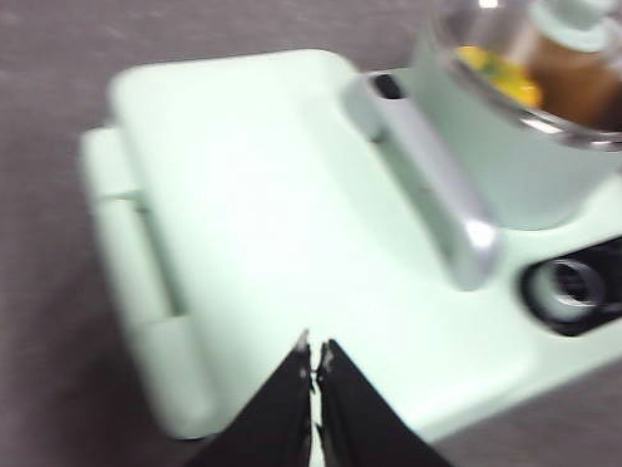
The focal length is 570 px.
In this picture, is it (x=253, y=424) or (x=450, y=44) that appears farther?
(x=450, y=44)

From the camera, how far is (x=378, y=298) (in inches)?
11.30

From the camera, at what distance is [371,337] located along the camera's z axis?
0.900 feet

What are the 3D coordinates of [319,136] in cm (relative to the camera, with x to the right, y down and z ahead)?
(0.5, -5.9, 34.6)

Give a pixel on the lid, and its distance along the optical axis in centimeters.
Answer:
[558, 47], 34.1 centimeters

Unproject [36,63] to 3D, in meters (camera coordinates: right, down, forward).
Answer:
(-0.219, -0.136, 0.458)

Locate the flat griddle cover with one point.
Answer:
(268, 210)

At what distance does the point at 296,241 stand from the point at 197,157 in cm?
7.6

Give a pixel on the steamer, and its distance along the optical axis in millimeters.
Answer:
(508, 153), 334 millimeters

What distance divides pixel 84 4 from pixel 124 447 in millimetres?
391

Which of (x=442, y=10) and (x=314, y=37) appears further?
(x=314, y=37)

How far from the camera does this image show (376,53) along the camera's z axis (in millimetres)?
563

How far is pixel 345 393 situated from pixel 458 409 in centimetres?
19.2

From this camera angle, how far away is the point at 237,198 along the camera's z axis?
1.008 feet

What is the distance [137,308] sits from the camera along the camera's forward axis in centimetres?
27.9

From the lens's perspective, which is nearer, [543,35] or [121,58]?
[543,35]

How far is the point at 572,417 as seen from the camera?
374 millimetres

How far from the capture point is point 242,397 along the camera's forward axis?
0.248 m

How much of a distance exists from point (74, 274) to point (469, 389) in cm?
24.6

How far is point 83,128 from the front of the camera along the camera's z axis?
430 mm
